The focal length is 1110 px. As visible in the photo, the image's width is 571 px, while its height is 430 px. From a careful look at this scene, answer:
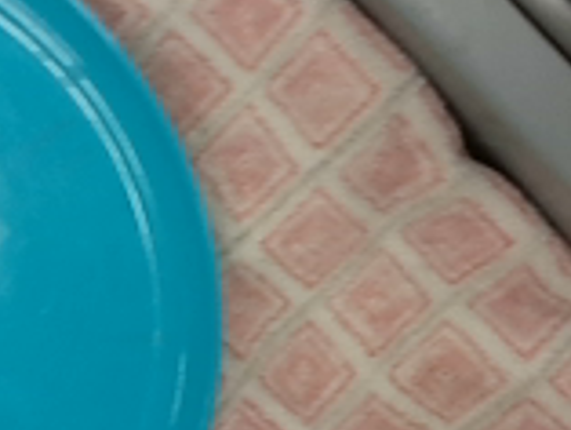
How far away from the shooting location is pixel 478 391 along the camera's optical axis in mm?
228

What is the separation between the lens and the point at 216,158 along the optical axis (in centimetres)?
22.7

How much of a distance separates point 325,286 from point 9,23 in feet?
0.272

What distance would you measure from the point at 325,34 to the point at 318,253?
0.145 ft

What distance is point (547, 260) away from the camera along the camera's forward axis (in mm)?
231

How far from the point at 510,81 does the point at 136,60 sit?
0.243ft

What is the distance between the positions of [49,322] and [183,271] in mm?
31

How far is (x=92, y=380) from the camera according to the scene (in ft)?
0.753

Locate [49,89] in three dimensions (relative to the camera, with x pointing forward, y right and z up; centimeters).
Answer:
(22.3, -4.7, 2.5)

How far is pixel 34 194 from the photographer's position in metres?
0.226

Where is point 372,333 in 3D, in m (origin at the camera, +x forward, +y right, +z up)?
(0.233, 0.018, -0.025)

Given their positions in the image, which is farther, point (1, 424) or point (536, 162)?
point (1, 424)

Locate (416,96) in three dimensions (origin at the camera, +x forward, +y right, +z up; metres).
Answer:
(0.218, 0.025, 0.023)

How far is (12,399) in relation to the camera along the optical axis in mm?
231

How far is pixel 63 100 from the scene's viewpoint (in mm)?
223

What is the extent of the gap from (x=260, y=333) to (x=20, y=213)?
5.6 centimetres

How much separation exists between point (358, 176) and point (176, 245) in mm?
39

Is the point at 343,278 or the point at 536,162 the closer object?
the point at 536,162

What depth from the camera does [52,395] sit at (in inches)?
9.07

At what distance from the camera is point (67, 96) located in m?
0.223
